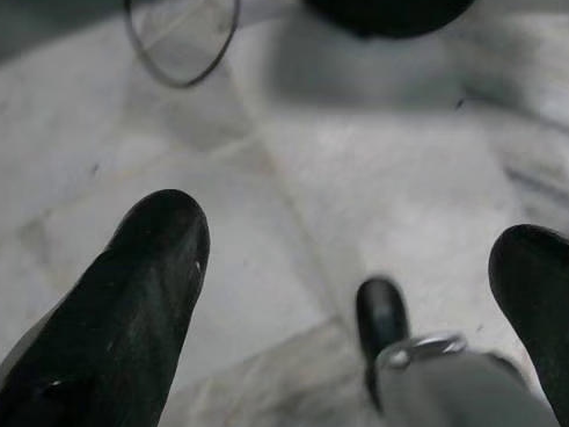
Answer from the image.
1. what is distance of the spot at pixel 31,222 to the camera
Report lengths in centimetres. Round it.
71 centimetres
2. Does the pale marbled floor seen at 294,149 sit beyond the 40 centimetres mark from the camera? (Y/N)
Y
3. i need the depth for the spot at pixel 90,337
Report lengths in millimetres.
62 millimetres
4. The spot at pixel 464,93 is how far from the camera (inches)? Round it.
25 inches
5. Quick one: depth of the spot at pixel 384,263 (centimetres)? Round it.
65 centimetres
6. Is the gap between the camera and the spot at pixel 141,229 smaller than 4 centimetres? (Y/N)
N
